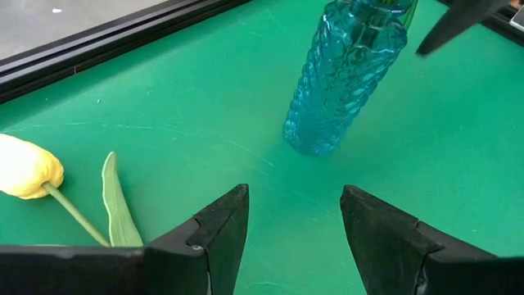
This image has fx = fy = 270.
Prompt: Is a small rightward camera yaw a good way to centre the vase?
Response: yes

Prompt: If the picture stays fixed, which way must the frame move to put the vase in the centre, left or right?
Response: right

